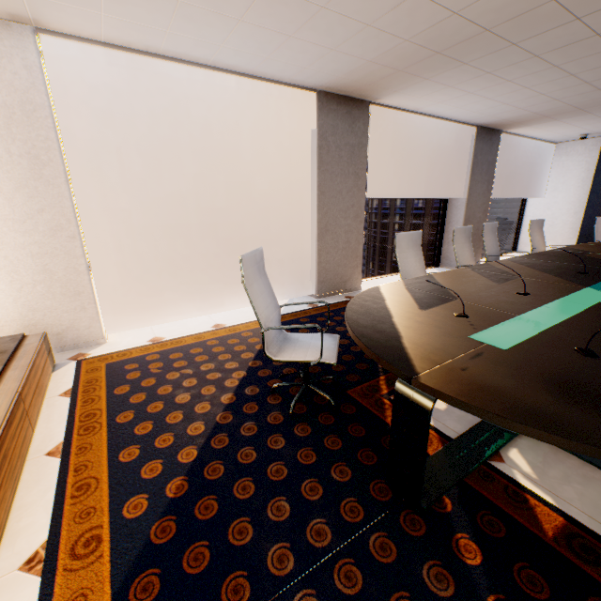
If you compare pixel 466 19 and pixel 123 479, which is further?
pixel 466 19

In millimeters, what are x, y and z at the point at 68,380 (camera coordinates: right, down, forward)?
(-2118, 732, 2738)

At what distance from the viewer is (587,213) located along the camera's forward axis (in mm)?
7699

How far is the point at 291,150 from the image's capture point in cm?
468

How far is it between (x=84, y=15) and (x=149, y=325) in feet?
10.1

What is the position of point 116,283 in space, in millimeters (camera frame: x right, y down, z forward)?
(-32303, -3057, 52875)

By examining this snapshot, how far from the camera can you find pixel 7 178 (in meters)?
2.75

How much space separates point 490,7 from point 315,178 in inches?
99.0

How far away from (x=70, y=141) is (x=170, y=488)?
363 centimetres

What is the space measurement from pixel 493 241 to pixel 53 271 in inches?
239

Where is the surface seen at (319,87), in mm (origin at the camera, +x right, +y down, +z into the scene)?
(260, -2870, 4055)

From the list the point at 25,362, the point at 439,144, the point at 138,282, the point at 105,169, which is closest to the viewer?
the point at 25,362

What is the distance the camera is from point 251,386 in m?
2.60

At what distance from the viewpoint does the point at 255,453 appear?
1.90 metres

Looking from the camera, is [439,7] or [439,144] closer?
[439,7]

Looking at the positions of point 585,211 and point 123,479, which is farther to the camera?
point 585,211

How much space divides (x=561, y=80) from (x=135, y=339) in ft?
20.8

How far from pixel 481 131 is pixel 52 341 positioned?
8146 mm

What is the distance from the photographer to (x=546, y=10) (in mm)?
2494

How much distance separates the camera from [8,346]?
2580 millimetres

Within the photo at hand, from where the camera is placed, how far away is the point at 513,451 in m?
1.89

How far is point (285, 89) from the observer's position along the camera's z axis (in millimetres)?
4102

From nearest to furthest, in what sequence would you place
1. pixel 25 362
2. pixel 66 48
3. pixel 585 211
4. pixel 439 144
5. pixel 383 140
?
pixel 25 362 → pixel 66 48 → pixel 585 211 → pixel 439 144 → pixel 383 140
